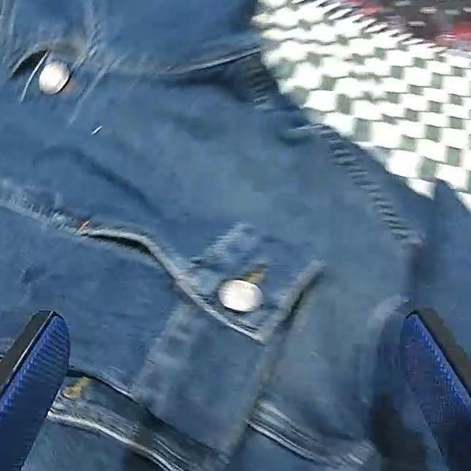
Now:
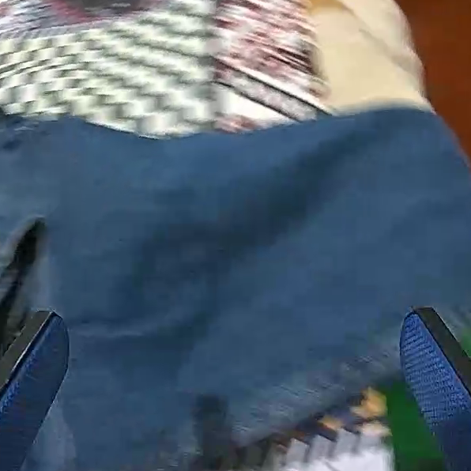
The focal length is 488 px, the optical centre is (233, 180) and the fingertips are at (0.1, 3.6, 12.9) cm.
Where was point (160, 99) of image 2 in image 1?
out of view
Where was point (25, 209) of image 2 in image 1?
[314, 248]
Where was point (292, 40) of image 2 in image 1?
out of view
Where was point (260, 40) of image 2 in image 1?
out of view
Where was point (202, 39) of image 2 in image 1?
out of view
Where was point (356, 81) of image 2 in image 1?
out of view
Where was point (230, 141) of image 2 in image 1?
out of view
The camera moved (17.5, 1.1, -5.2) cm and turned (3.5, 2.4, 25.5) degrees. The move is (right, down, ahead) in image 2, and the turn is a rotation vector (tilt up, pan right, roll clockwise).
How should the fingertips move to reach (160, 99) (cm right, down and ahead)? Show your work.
Same point in image 1: out of view, so can't triangulate
Depth: about 33.3 cm
Right of the camera: about -5.0 cm
Down from the camera: about -5.7 cm
From the fingertips = (right, down, depth) - fingertips = (-5.0, -5.7, 33.3) - (0.1, 3.6, 12.9) = (-5.1, -9.3, 20.4) cm
Between the fingers? no
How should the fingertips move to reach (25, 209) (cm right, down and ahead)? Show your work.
Same point in image 1: (314, 248)
Lens distortion: noticeable, but triangulation still works here
Corrected for the turn = (314, 248) rotated by (-3.5, -2.4, -25.5) degrees = (322, 240)
Disparity in x = 322 - 25 = 297 px
Pixels from centre = 322 - 233 = 89 px
Depth = (focal length * move right - pixels from centre * move ahead) / disparity = (488 * 17.5 - 89 * (-5.2)) / 297 = (8540 - (-462.8)) / 297 = 9002.8 / 297 = 30.3 cm
Right of the camera: about -13.8 cm
Down from the camera: about 1.9 cm
From the fingertips = (right, down, depth) - fingertips = (-13.8, 1.9, 30.3) - (0.1, 3.6, 12.9) = (-13.9, -1.7, 17.4) cm
Between the fingers? no
